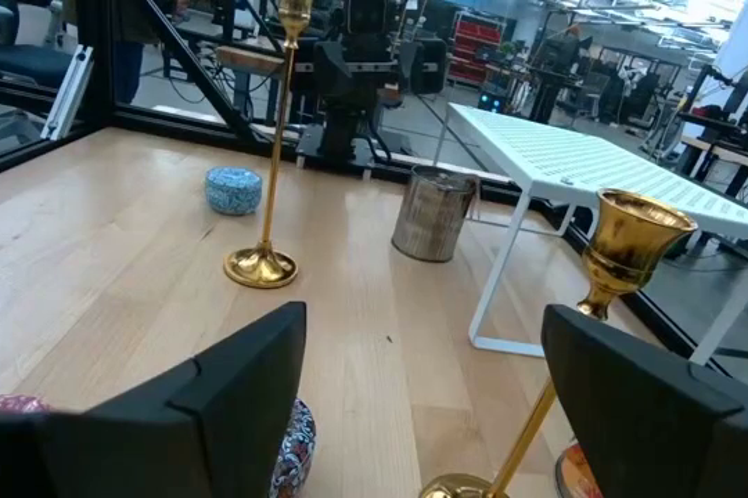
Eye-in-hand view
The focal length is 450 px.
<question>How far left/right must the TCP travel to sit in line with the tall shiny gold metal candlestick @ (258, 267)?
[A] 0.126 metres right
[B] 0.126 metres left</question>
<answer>B</answer>
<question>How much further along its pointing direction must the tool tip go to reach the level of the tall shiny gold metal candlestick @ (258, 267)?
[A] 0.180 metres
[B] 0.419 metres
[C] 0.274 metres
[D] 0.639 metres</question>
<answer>C</answer>
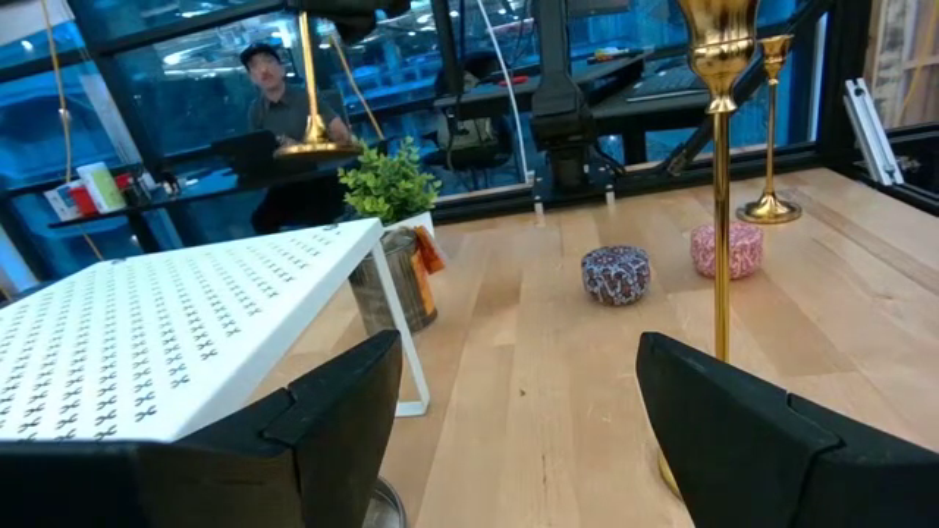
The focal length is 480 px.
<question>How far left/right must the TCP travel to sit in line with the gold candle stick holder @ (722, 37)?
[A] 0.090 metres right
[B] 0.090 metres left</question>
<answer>A</answer>
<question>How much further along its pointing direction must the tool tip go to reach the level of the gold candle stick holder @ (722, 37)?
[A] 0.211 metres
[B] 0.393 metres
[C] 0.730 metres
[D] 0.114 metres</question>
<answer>D</answer>
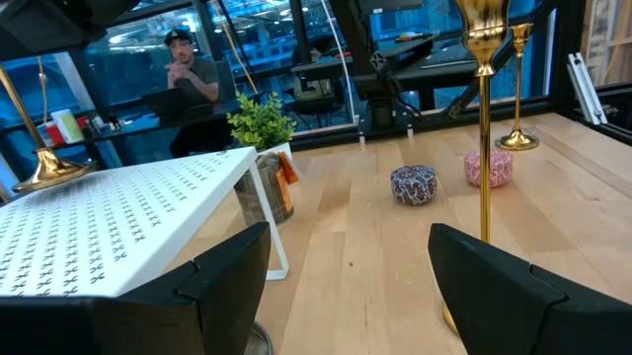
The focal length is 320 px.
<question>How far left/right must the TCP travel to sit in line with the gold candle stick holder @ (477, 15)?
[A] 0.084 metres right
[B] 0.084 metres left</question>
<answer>A</answer>
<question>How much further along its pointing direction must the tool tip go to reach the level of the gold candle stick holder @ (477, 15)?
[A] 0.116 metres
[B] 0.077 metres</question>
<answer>A</answer>
